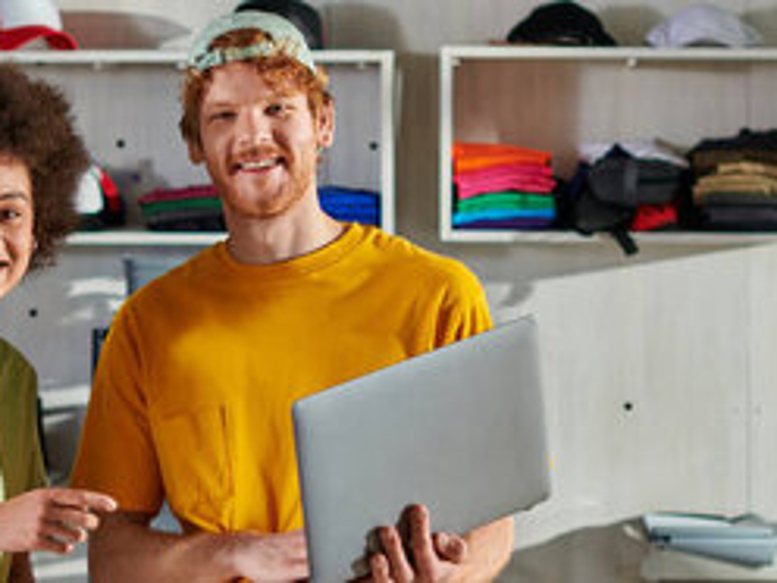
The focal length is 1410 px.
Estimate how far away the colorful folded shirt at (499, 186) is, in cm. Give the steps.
Endpoints: (454, 189), (557, 183)
Physical span ~ 21.8 cm
Span in pixels = sqrt((557 - 454)**2 + (189 - 183)**2) = 103 px
Distance from the camera = focal length * physical span / span in pixels = 1410 * 21.8 / 103 = 298.4 cm
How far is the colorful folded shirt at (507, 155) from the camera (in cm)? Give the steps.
Endpoints: (451, 156), (552, 156)
Physical span ~ 21.5 cm
Span in pixels = 552 - 451 = 101 px
Distance from the camera = focal length * physical span / span in pixels = 1410 * 21.5 / 101 = 300.1 cm
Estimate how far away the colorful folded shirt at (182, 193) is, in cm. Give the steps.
Endpoints: (137, 197), (217, 191)
Physical span ~ 17.1 cm
Span in pixels = sqrt((217 - 137)**2 + (197 - 191)**2) = 80 px
Distance from the camera = focal length * physical span / span in pixels = 1410 * 17.1 / 80 = 301.4 cm
